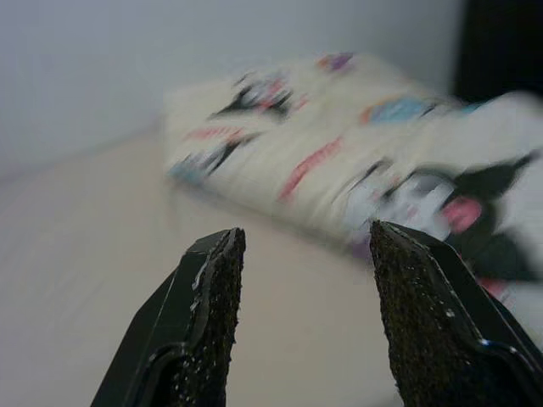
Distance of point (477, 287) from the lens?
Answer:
about 67mm
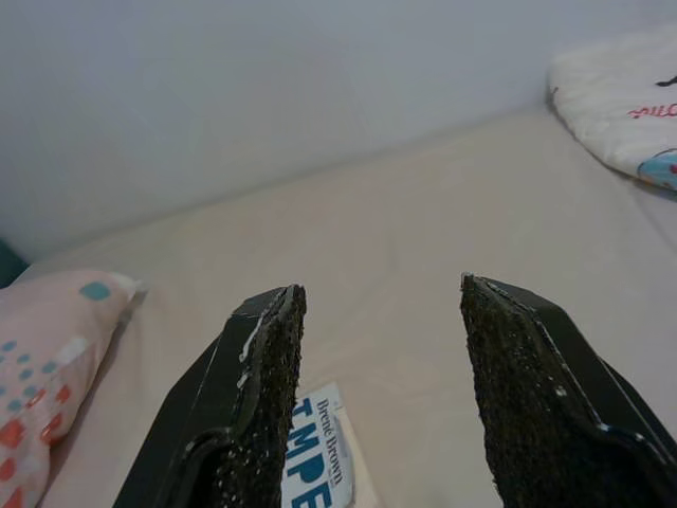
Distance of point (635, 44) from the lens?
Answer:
about 805mm
